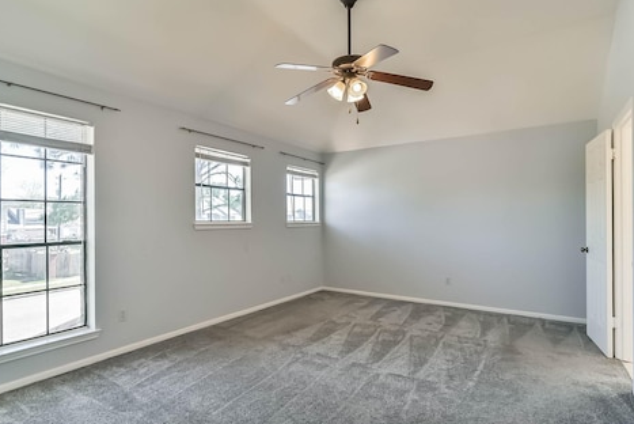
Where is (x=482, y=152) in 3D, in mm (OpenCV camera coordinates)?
(2329, -833, 5026)

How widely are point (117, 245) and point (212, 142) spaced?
5.57 feet

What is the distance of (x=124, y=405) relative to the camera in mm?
2437

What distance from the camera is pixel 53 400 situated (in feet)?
8.19

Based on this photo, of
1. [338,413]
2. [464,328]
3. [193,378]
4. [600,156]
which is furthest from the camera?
[464,328]

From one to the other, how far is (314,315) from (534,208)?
3238 mm

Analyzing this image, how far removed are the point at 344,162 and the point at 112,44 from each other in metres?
4.02

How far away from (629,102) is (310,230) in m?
4.37

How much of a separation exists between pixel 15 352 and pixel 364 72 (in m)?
3.45

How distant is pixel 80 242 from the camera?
10.5ft

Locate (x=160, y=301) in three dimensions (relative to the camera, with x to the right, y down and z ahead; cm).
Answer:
(-172, 98, 376)

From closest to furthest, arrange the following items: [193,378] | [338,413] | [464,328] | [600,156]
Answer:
1. [338,413]
2. [193,378]
3. [600,156]
4. [464,328]

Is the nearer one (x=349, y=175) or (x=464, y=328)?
(x=464, y=328)

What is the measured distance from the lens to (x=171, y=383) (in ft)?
9.07

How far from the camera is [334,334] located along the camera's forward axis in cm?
397

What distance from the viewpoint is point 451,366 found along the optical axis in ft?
10.3

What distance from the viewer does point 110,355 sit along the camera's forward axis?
3.29 meters

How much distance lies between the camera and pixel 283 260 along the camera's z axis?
218 inches

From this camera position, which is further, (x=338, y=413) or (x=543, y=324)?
(x=543, y=324)

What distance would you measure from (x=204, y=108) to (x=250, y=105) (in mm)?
577

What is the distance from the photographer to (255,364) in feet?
10.4

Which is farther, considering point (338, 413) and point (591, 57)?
point (591, 57)

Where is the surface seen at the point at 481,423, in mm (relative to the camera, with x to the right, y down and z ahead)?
(1051, 1360, 2282)
